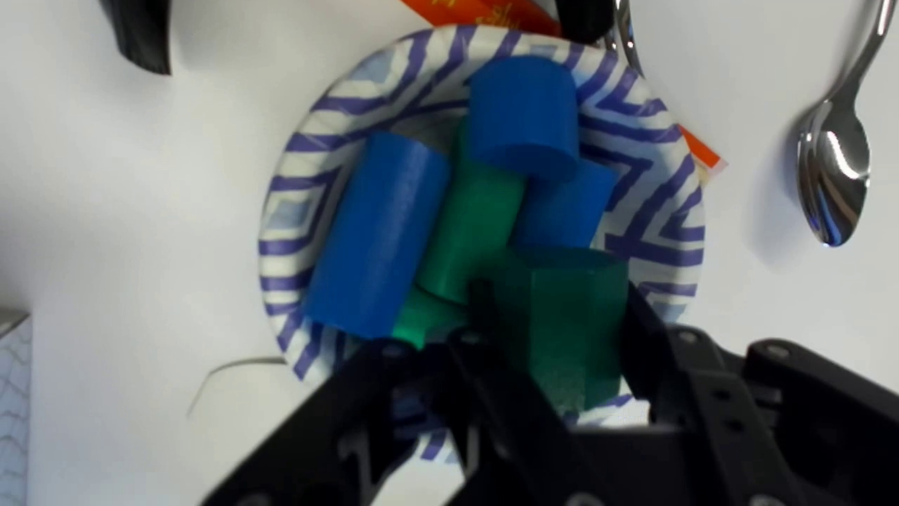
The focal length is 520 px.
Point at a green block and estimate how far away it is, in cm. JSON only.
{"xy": [485, 194], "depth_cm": 16.4}
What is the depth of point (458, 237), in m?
0.166
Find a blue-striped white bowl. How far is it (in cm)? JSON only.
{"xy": [401, 95], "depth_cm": 15.6}
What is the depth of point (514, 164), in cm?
16.0
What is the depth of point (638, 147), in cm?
17.6
